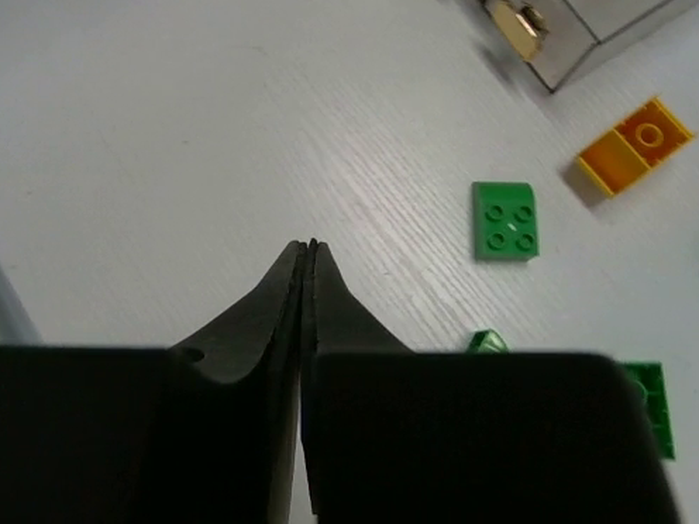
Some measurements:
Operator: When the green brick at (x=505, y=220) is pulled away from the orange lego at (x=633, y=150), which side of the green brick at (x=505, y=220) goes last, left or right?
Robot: Right
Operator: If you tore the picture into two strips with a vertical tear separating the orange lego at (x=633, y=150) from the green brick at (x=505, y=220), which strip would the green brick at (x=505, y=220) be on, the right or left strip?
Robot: Left
